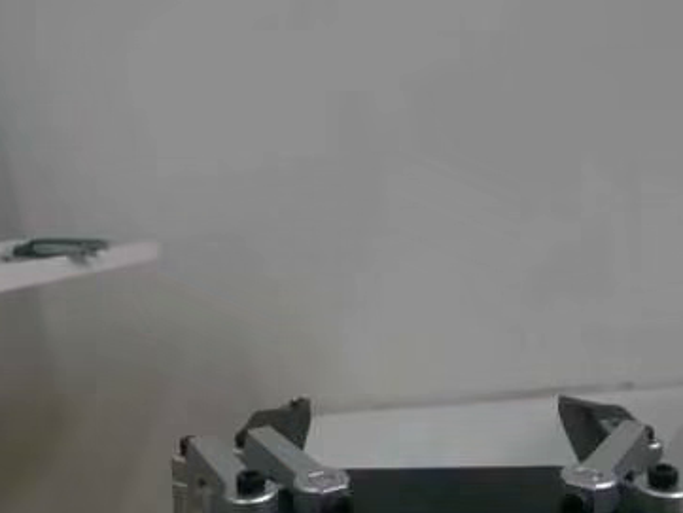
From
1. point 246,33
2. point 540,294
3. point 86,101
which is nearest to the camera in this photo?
point 540,294

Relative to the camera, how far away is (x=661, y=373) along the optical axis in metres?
0.602

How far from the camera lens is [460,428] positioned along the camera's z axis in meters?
0.573

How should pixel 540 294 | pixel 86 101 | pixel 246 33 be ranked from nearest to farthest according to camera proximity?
pixel 540 294
pixel 246 33
pixel 86 101

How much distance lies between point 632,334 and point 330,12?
1.482 feet

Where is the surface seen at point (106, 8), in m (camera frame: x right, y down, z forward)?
(-0.254, -0.269, 0.709)

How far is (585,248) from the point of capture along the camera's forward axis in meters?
0.610

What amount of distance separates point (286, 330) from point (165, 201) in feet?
0.643

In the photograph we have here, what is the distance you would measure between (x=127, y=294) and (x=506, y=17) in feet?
1.663

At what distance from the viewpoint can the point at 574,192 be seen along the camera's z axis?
60.8 cm

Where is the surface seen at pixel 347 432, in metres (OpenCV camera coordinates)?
(0.007, 0.172, 0.610)

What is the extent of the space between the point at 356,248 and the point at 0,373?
18.22 inches

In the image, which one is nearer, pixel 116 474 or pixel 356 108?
pixel 356 108

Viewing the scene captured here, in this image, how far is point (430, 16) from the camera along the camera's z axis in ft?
2.053

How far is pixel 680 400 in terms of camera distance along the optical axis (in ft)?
1.779

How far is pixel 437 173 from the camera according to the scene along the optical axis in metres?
0.639

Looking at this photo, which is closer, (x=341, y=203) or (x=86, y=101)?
(x=341, y=203)

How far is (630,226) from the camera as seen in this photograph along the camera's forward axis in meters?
0.598

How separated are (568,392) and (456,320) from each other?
0.135 meters

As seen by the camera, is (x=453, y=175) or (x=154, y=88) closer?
(x=453, y=175)

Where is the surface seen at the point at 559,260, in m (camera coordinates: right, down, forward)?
(0.222, 0.004, 0.618)

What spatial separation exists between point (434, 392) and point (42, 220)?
48.9 centimetres

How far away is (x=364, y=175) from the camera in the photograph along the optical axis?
65.7 cm
